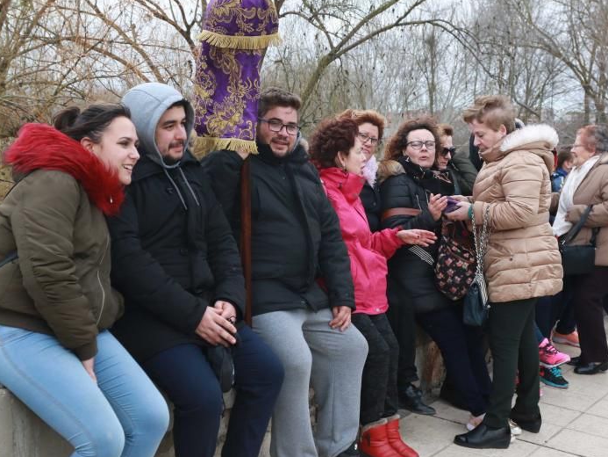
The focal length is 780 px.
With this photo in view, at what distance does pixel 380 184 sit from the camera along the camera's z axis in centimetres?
458

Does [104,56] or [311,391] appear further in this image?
[104,56]

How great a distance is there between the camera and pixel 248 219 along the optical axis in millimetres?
3523

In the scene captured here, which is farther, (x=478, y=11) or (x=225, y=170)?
(x=478, y=11)

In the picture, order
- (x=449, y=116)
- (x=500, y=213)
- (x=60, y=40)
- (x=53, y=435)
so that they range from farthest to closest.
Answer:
1. (x=449, y=116)
2. (x=60, y=40)
3. (x=500, y=213)
4. (x=53, y=435)

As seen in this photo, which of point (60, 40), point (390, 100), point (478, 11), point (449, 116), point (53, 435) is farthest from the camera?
point (449, 116)

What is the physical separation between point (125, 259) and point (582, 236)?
3993mm

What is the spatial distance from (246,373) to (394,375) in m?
1.18

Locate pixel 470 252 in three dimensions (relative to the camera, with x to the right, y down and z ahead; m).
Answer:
(0.95, 0.14, 4.39)

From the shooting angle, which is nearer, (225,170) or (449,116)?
(225,170)

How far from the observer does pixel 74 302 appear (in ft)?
8.62

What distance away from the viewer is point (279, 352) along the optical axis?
134 inches

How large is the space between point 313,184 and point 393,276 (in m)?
0.94

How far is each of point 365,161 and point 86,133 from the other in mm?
1830

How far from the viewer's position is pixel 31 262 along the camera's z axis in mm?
2584

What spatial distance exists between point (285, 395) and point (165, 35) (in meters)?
5.80

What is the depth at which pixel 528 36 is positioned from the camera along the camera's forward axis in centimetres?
2250

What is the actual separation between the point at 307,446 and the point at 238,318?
68 cm

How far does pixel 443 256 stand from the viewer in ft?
14.4

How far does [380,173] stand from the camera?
4.57 meters

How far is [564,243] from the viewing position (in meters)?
5.82

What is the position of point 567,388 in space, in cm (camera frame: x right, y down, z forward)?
(185, 112, 536)

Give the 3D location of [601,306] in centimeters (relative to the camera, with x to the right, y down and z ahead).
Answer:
(223, 58, 571)
